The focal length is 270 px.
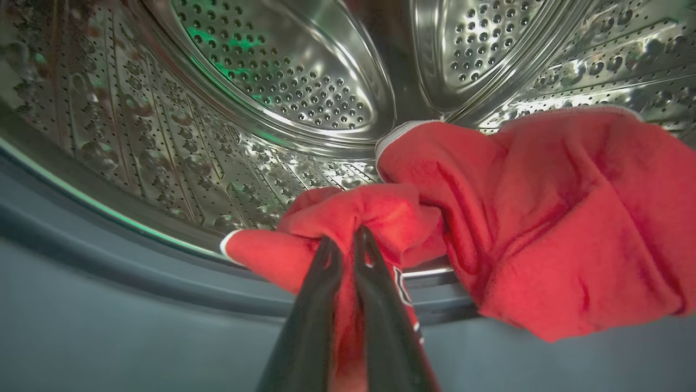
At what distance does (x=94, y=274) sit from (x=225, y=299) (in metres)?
0.070

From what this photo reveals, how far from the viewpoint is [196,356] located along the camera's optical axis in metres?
0.139

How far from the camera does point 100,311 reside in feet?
0.428

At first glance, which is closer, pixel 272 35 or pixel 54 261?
pixel 54 261

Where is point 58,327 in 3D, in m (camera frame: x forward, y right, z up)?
(0.114, -0.134, -0.054)

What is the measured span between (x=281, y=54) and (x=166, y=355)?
1.113 feet

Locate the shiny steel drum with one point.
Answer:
(282, 71)

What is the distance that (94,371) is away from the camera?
11.3 cm

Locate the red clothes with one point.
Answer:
[544, 217]

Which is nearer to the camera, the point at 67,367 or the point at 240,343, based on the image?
the point at 67,367

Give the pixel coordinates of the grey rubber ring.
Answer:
(160, 262)

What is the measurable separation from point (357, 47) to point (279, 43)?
0.320 ft

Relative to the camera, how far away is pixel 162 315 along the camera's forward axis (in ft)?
0.480

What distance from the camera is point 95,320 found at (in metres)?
0.126

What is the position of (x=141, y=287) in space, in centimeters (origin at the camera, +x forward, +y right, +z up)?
(15.0, -12.0, -4.5)

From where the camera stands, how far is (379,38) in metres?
0.322

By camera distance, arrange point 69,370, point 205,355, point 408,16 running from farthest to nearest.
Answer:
1. point 408,16
2. point 205,355
3. point 69,370

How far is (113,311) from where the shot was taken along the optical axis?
0.135m

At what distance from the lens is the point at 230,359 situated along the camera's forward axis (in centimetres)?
14.2

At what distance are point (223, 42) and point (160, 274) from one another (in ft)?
0.965
